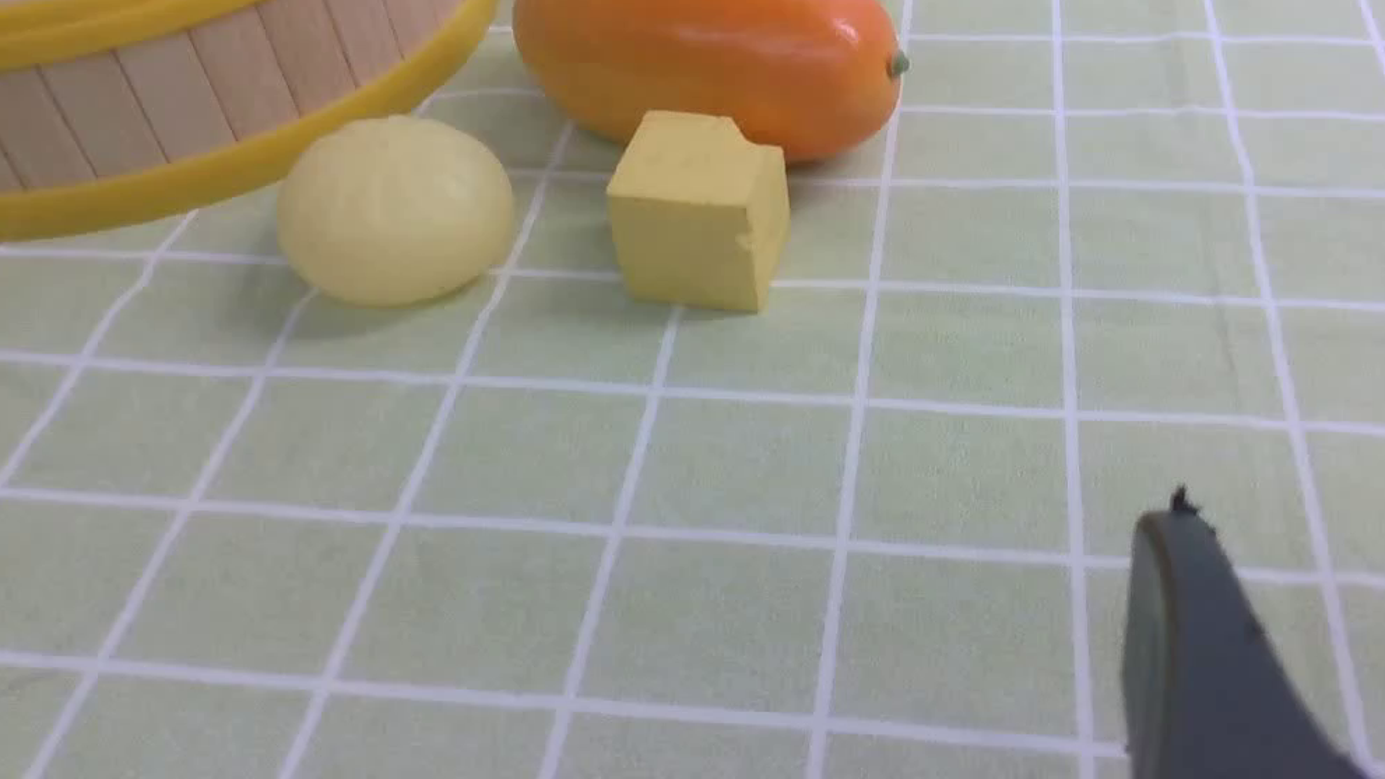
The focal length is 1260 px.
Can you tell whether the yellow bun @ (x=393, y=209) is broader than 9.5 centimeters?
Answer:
No.
